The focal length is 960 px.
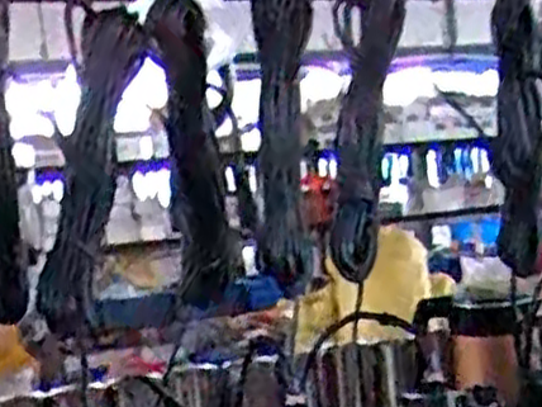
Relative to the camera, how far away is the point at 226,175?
1.116m

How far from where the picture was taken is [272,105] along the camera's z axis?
110.3 cm

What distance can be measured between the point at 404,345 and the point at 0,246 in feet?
2.548

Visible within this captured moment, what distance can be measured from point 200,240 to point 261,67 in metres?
0.227

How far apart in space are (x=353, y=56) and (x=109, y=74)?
0.959 feet

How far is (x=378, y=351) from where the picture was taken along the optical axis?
63.54 inches

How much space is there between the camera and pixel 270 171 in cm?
108.2

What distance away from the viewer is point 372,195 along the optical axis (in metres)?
1.062

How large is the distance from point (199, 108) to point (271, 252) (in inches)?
7.71

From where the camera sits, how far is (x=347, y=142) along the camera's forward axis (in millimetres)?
1094

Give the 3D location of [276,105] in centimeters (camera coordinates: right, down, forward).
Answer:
(0.7, -10.9, 108.5)

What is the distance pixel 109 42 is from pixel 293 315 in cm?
43.5

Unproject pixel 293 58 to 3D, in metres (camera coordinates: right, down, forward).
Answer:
(0.025, -0.157, 1.056)

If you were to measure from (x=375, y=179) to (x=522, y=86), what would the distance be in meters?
0.274

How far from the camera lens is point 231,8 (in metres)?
1.044

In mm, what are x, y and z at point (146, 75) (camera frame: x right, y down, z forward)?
(-146, -151, 1155)

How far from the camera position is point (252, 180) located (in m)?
1.099

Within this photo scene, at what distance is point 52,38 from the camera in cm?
124.4
